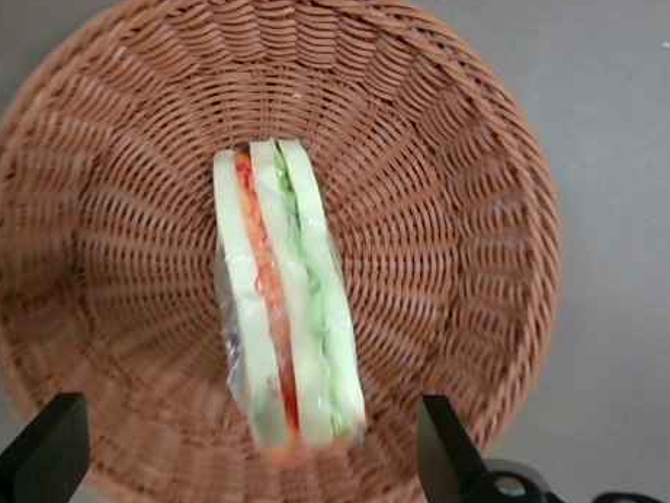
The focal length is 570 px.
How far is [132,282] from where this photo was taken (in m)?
0.313

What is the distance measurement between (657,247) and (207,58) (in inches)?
11.13

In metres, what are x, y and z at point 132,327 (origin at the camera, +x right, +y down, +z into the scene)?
(-0.116, 0.044, 0.319)

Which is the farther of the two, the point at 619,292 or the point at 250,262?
the point at 619,292

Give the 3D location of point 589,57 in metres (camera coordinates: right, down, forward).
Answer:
(0.143, -0.110, 0.321)

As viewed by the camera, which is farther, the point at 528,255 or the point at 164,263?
the point at 164,263

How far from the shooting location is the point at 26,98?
25.2 cm

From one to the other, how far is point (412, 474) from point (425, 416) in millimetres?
184

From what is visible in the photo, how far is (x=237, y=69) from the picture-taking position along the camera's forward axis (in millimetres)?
296

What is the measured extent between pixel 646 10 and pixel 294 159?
218 mm

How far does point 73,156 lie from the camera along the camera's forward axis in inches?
11.30

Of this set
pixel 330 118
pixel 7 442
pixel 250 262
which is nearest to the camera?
pixel 250 262

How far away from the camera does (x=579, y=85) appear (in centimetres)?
32.3

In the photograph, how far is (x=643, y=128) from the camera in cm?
33.1

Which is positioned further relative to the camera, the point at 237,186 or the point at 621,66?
the point at 621,66

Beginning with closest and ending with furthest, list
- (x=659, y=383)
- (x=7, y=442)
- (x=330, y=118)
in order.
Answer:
(x=330, y=118)
(x=7, y=442)
(x=659, y=383)

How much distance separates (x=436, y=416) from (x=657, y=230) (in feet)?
0.890

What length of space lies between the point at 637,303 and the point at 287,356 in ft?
0.770

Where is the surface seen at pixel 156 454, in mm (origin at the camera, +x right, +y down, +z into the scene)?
(-100, 113, 315)

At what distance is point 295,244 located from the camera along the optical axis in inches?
10.02

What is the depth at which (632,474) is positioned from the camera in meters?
0.375

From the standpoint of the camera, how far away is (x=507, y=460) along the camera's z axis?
36.6 cm

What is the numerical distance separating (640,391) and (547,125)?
17.6 cm
